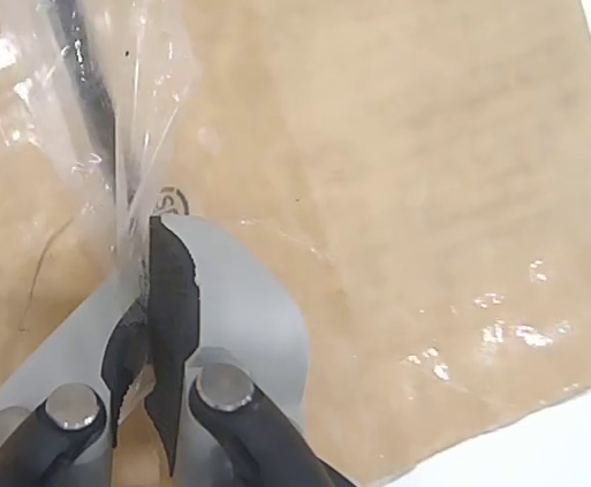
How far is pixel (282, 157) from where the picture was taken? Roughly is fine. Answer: Roughly 14cm.
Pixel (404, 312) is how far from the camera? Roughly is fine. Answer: Depth: 15cm.
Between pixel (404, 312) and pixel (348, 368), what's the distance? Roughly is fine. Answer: Just about 2cm.
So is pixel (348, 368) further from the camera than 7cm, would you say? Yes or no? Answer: Yes.
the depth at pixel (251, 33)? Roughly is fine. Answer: 13cm, roughly.
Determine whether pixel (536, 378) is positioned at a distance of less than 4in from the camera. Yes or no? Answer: No.
